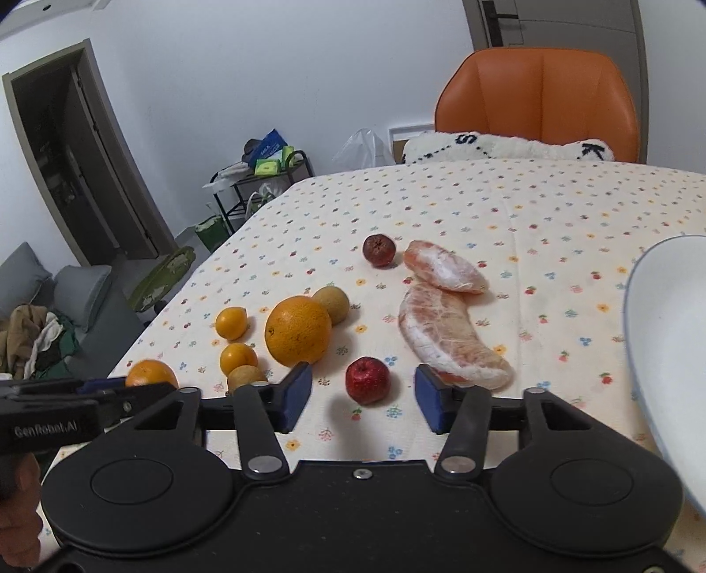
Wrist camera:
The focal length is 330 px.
With a gradient filter shading the lower part of the frame, which of the peeled pomelo segment or the darker red fruit at x=378, y=250 receives heavier shading?
The peeled pomelo segment.

If the camera focused exactly on the peeled pomelo segment, would the darker red fruit at x=378, y=250 be blurred because it lies behind the focus or in front of the focus?
Behind the focus.

Working up from the photo's lower edge, would the peeled pomelo segment be met later than the darker red fruit at x=378, y=250?
No.

